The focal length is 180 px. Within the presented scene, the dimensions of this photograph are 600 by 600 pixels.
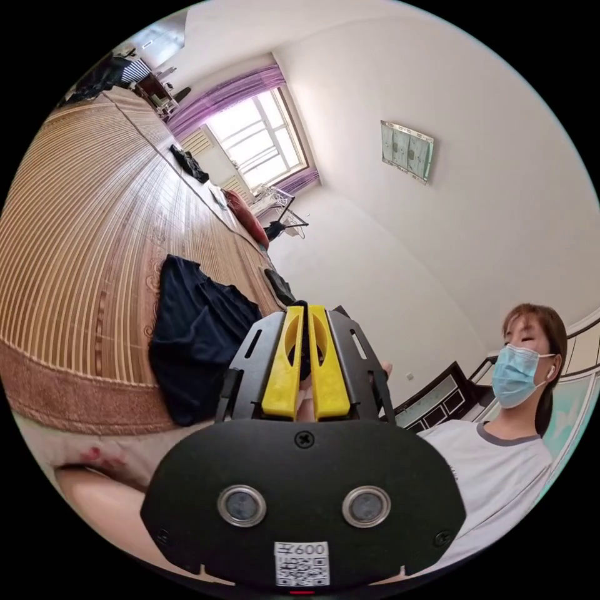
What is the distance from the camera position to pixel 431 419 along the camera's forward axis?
10.415 ft

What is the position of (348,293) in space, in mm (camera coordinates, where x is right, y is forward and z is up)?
(1118, 4266, 325)

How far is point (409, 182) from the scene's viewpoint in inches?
104.27

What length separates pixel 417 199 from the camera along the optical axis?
9.053 feet

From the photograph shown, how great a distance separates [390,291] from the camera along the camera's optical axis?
12.913ft

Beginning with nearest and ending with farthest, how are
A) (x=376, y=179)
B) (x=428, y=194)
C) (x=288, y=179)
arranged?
(x=428, y=194) → (x=376, y=179) → (x=288, y=179)

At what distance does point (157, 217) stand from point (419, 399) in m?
5.174

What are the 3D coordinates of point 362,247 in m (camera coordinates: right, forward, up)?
(1.576, 4.409, 1.585)

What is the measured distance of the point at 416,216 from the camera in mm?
3089

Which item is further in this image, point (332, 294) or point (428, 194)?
point (332, 294)

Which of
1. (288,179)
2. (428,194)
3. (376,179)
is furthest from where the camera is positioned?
(288,179)

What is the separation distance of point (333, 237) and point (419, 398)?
4844 mm

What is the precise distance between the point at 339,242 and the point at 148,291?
16.005ft

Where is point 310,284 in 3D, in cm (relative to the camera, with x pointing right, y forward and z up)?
(18.8, 466.0, 58.3)

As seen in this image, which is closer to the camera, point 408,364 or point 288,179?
point 408,364

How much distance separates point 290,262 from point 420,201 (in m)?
3.688

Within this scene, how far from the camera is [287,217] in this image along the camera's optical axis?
467.9 centimetres

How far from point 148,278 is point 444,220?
4089 mm

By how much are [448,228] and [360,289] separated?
96.28 inches

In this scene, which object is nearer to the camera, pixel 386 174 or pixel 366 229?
pixel 386 174

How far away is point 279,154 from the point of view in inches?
178.92

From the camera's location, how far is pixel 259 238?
234.9cm

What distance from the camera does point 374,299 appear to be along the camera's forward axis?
13.231ft
